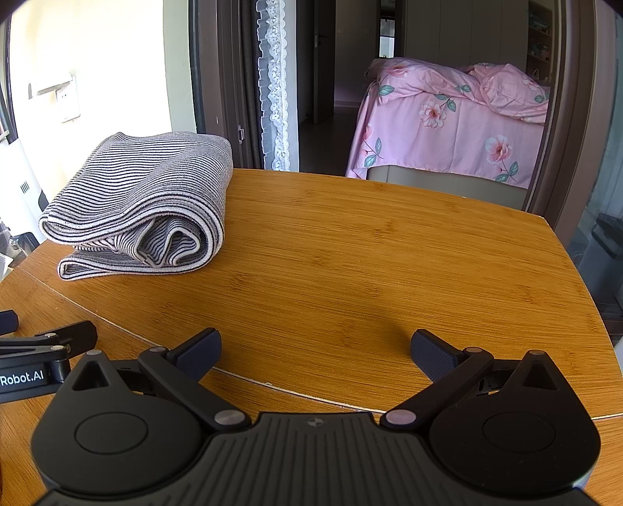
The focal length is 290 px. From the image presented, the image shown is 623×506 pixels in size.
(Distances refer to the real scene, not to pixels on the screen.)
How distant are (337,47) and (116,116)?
3605 millimetres

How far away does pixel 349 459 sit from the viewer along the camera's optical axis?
42 mm

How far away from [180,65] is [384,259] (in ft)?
1.731

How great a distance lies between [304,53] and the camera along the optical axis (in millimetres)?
2215

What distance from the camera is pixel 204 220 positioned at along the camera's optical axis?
175 mm

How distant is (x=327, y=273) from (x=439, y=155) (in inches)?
40.49

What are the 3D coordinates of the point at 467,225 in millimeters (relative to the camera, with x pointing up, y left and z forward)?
(38, -149, 257)

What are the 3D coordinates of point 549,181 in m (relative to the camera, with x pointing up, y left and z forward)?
(0.186, -0.528, 0.478)

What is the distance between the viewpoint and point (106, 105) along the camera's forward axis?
43.2 cm

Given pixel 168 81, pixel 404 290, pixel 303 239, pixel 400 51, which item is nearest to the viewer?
pixel 404 290

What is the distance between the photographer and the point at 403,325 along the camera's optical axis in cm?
16.3

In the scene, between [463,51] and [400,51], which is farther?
[400,51]

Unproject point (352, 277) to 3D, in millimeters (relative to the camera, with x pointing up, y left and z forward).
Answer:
(-9, -25, 196)

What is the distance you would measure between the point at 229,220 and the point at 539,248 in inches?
12.14

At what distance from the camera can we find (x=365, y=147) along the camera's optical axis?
1045mm

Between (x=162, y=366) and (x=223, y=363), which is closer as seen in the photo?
(x=162, y=366)

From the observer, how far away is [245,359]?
0.145m

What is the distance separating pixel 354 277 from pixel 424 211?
12.8 cm

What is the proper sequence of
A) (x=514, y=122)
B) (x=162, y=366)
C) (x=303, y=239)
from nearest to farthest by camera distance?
(x=162, y=366)
(x=303, y=239)
(x=514, y=122)

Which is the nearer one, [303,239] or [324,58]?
[303,239]

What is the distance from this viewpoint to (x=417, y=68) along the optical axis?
81.8cm

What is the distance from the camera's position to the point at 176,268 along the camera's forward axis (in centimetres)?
19.1

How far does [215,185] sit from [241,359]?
0.134 meters
